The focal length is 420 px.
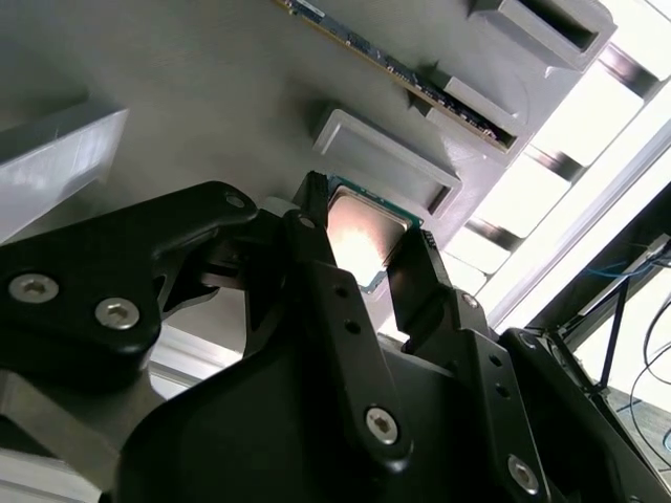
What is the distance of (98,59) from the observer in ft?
0.48

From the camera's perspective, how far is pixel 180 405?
0.199 feet

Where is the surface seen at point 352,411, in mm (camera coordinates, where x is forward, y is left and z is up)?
(63, -3, -25)

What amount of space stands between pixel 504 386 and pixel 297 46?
12.6 cm

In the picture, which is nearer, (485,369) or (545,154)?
(485,369)

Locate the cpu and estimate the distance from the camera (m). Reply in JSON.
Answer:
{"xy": [362, 236], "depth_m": 0.151}

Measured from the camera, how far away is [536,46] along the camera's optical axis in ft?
0.43

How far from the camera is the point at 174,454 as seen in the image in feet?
0.17

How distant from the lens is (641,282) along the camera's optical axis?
1.07m

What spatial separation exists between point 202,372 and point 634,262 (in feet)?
3.24

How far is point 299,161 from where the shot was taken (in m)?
0.17

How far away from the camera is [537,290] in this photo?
0.680 ft

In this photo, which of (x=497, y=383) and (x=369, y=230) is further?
(x=369, y=230)

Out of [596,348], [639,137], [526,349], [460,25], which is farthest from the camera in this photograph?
[596,348]

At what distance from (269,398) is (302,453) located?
0.40 inches

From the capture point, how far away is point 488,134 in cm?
13.6

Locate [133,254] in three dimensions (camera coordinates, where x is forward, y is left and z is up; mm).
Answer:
(77, 38, -1)

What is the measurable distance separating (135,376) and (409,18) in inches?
5.40
